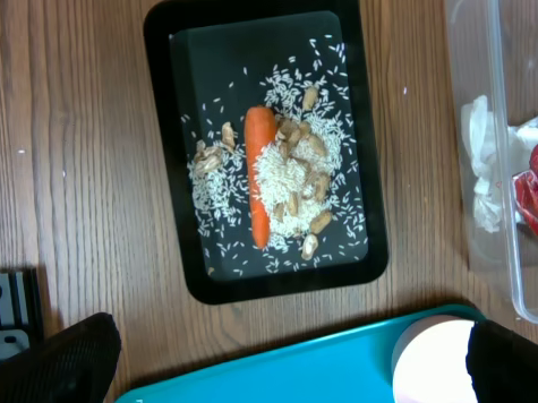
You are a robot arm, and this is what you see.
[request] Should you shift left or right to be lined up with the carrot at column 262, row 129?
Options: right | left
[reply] left
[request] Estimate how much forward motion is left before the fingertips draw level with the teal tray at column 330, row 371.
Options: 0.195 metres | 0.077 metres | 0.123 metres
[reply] 0.195 metres
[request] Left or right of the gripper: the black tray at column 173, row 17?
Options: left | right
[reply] left
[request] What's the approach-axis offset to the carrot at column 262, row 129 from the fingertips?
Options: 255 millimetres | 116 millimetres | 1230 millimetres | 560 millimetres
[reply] 255 millimetres
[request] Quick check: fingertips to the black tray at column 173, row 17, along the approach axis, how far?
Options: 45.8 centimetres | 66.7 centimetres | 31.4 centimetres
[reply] 31.4 centimetres
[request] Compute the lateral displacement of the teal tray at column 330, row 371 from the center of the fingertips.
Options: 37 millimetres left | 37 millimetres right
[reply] 37 millimetres right
